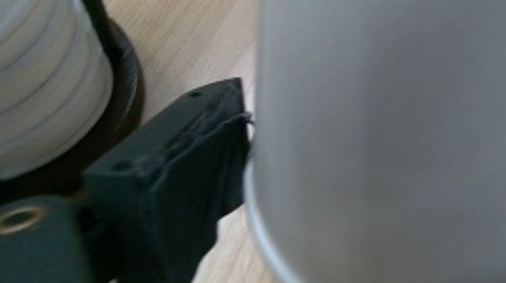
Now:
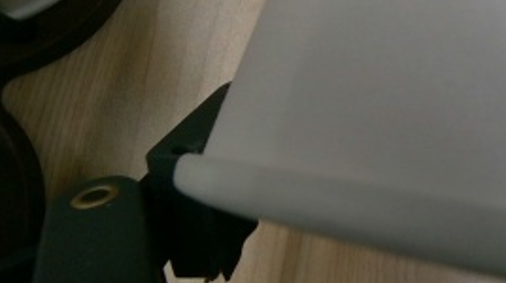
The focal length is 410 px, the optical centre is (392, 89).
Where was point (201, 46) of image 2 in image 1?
hidden
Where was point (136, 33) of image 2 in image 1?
hidden
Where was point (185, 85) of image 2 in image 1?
hidden
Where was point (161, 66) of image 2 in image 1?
hidden
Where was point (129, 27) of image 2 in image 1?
hidden
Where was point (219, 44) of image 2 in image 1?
hidden
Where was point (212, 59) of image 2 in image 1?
hidden
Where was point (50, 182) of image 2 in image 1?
out of view
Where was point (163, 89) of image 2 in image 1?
hidden
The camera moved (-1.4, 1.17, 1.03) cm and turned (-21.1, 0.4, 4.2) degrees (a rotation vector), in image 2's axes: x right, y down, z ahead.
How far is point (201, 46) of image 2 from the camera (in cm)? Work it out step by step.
In image 1: hidden, so can't triangulate
Depth ≈ 15.5 cm
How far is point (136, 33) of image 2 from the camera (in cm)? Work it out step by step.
In image 1: hidden, so can't triangulate
Depth ≈ 15.1 cm
